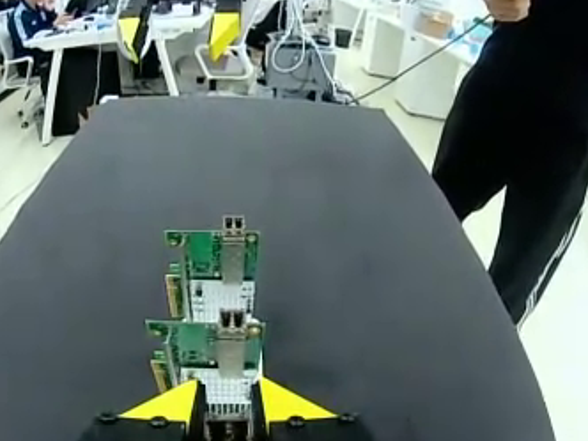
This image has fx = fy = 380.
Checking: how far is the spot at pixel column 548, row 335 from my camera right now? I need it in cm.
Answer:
It's roughly 137 centimeters from the lens.
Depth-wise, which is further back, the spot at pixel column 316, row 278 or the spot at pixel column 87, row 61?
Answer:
The spot at pixel column 87, row 61, I'd say.
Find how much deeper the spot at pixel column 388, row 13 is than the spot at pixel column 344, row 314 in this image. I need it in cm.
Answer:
338 centimeters, approximately.
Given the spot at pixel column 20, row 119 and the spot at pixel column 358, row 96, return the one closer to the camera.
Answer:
the spot at pixel column 20, row 119
